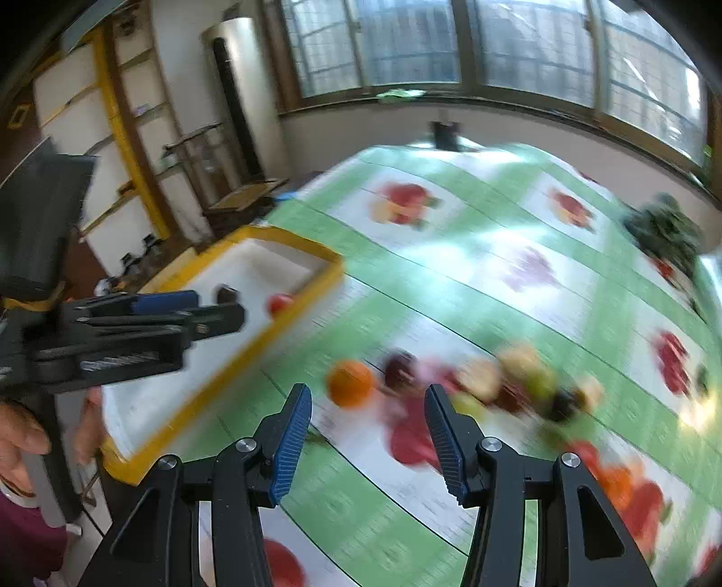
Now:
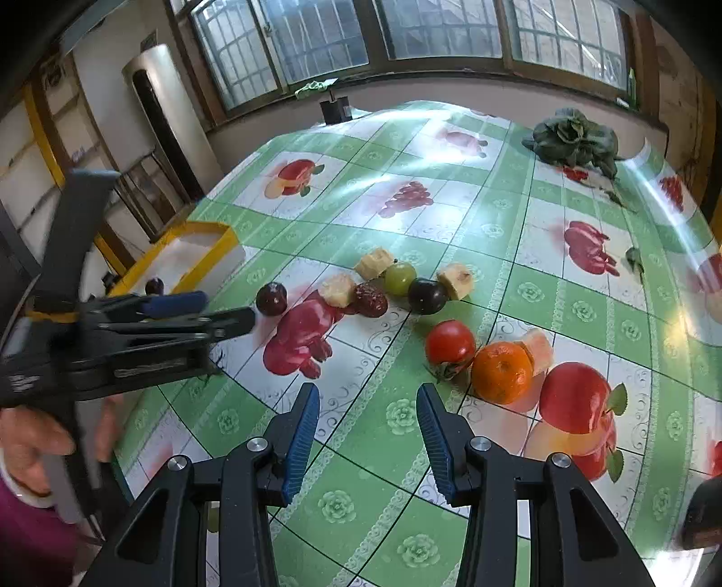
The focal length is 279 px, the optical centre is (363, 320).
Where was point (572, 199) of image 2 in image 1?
[663, 302]
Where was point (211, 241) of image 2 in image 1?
[310, 263]
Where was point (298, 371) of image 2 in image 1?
[427, 464]
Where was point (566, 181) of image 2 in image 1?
[658, 277]
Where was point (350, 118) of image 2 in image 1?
[460, 147]
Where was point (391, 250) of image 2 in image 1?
[527, 339]
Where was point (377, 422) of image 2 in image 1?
hidden
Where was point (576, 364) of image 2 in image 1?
[648, 480]
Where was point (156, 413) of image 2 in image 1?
hidden
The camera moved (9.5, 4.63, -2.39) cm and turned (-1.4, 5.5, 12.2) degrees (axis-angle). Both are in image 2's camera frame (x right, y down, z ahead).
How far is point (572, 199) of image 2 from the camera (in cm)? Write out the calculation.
In image 1: (663, 302)
Lens distortion: too large to triangulate
Estimated depth ≈ 25.7 cm
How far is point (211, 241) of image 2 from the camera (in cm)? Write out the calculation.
In image 1: (310, 263)
Lens distortion: too large to triangulate
Estimated depth ≈ 32.0 cm
